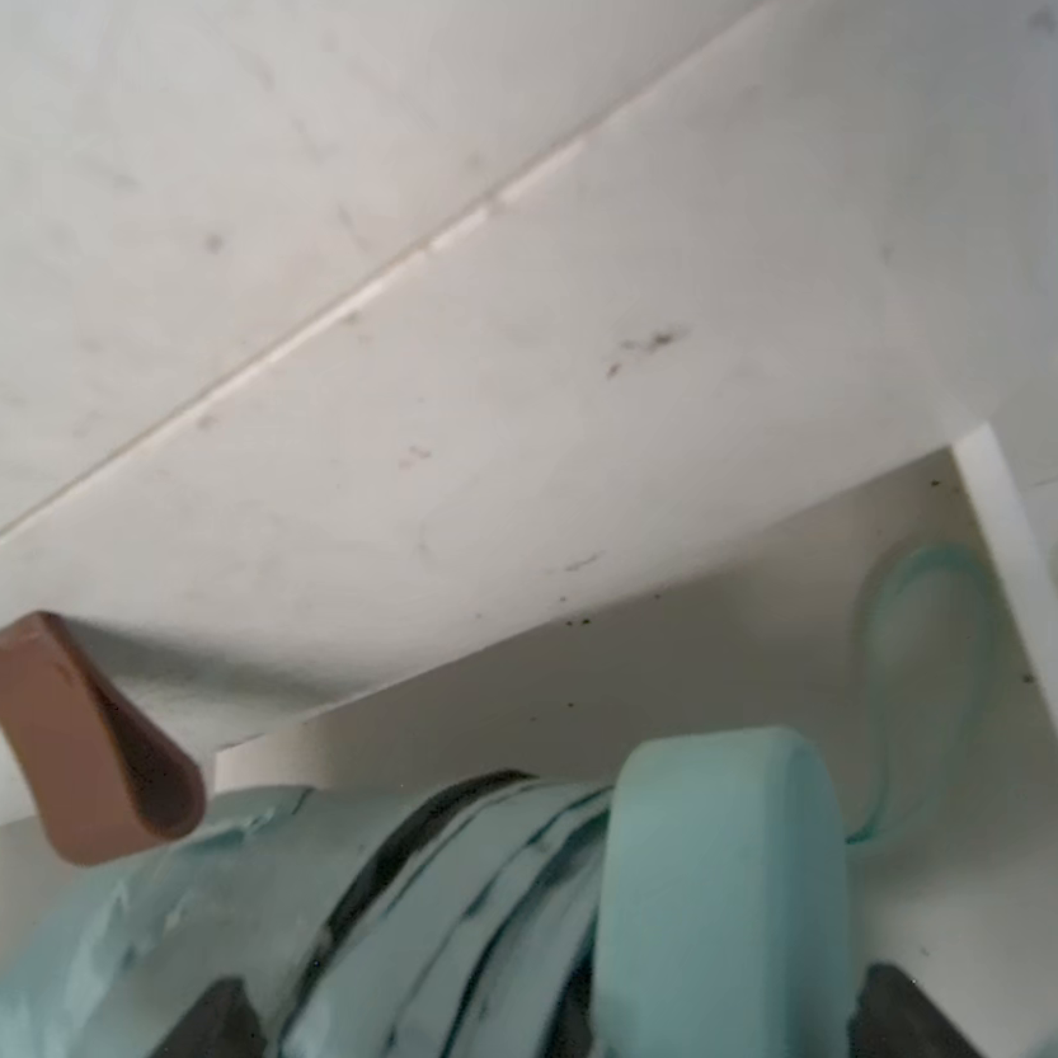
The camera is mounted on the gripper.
Checking: how far is the brown handle near (117, 788) from my camera right now (cm)? 11.2 centimeters.
